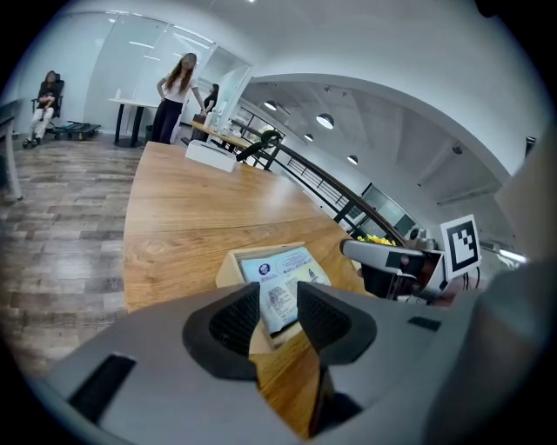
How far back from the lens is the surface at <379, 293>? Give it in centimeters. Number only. 13.2
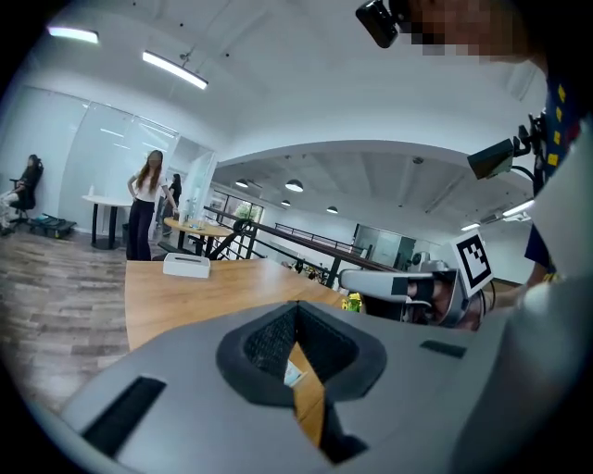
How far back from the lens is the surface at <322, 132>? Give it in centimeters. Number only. 140.5
